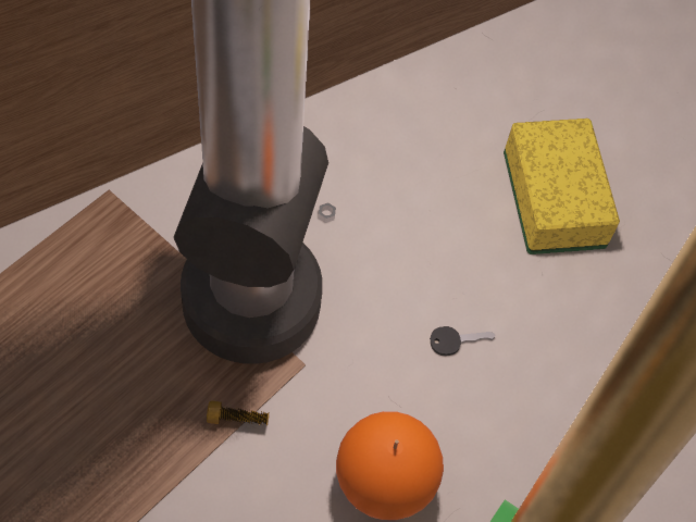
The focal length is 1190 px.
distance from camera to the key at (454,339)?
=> about 869 millimeters
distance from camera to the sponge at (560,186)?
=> about 901 millimeters
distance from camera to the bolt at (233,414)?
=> about 816 millimeters
